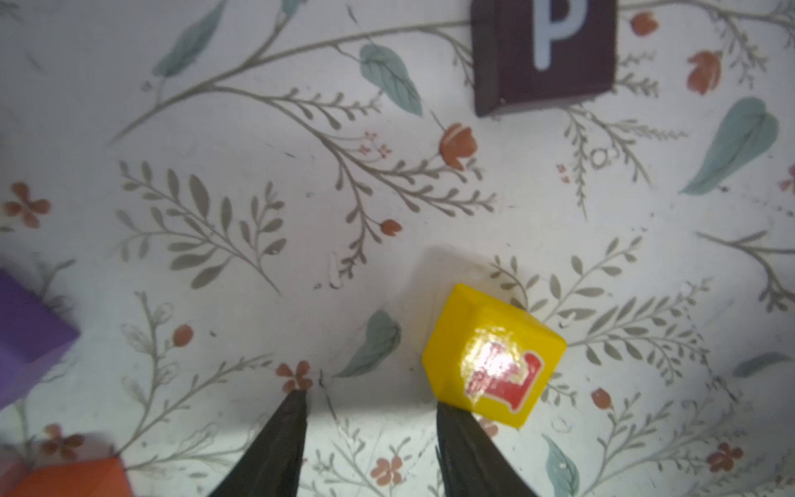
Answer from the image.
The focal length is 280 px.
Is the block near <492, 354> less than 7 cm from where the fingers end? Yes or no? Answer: yes
